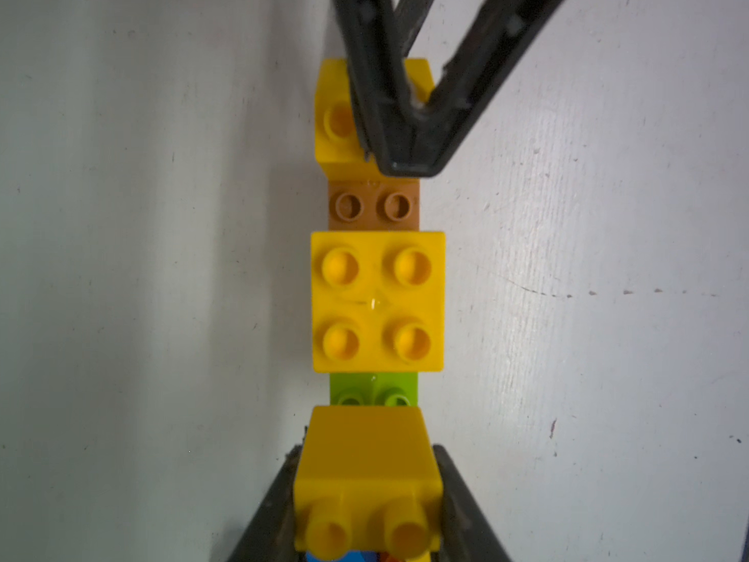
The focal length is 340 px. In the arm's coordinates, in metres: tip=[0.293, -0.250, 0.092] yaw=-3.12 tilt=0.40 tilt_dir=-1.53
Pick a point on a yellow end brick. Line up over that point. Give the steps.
Yellow end brick: at (365, 476)
Going straight down, the gripper lands at: (370, 463)
Offset right in the image ≈ -0.001 m
Offset up in the image ≈ 0.012 m, ignoring height (the point only appears below the landing spot because of the viewpoint)
Image right, in the arm's axes = (cos(yaw), sin(yaw)) = (cos(-3.12), sin(-3.12)) = (-1.000, -0.022)
Image up, in the arm's axes = (-sin(yaw), cos(yaw)) = (0.022, -1.000)
Move = offset right · image right + offset up · image up = -0.001 · (-1.000, -0.022) + 0.012 · (0.022, -1.000) = (0.001, -0.012) m
Target = tip + move = (0.293, -0.250) + (0.001, -0.012) = (0.294, -0.262) m
Length of the move = √(0.001² + (-0.012)²) = 0.012 m
Already lined up (within 0.02 m)? 0.012 < 0.02, so yes
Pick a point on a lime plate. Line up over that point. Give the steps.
Lime plate: at (372, 388)
Going straight down, the gripper lands at: (370, 463)
Offset right in the image ≈ 0.001 m
Offset up in the image ≈ 0.015 m
Image right, in the arm's axes = (cos(yaw), sin(yaw)) = (cos(-3.12), sin(-3.12)) = (-1.000, -0.022)
Image up, in the arm's axes = (-sin(yaw), cos(yaw)) = (0.022, -1.000)
Move = offset right · image right + offset up · image up = 0.001 · (-1.000, -0.022) + 0.015 · (0.022, -1.000) = (-0.001, -0.015) m
Target = tip + move = (0.293, -0.250) + (-0.001, -0.015) = (0.292, -0.265) m
Length of the move = √((-0.001)² + (-0.015)²) = 0.015 m
Already lined up (within 0.02 m)? 0.015 < 0.02, so yes
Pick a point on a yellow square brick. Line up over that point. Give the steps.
Yellow square brick: at (378, 302)
Going straight down, the gripper lands at: (370, 463)
Offset right in the image ≈ 0.003 m
Offset up in the image ≈ 0.043 m
Image right, in the arm's axes = (cos(yaw), sin(yaw)) = (cos(-3.12), sin(-3.12)) = (-1.000, -0.022)
Image up, in the arm's axes = (-sin(yaw), cos(yaw)) = (0.022, -1.000)
Move = offset right · image right + offset up · image up = 0.003 · (-1.000, -0.022) + 0.043 · (0.022, -1.000) = (-0.002, -0.043) m
Target = tip + move = (0.293, -0.250) + (-0.002, -0.043) = (0.291, -0.293) m
Length of the move = √((-0.002)² + (-0.043)²) = 0.043 m
Already lined up (within 0.02 m)? 0.043 ≥ 0.02, so no
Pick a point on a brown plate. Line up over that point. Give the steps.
Brown plate: at (372, 205)
Going straight down, the gripper lands at: (370, 463)
Offset right in the image ≈ 0.001 m
Offset up in the image ≈ 0.067 m
Image right, in the arm's axes = (cos(yaw), sin(yaw)) = (cos(-3.12), sin(-3.12)) = (-1.000, -0.022)
Image up, in the arm's axes = (-sin(yaw), cos(yaw)) = (0.022, -1.000)
Move = offset right · image right + offset up · image up = 0.001 · (-1.000, -0.022) + 0.067 · (0.022, -1.000) = (0.000, -0.067) m
Target = tip + move = (0.293, -0.250) + (0.000, -0.067) = (0.293, -0.317) m
Length of the move = √(0.000² + (-0.067)²) = 0.067 m
Already lined up (within 0.02 m)? 0.067 ≥ 0.02, so no
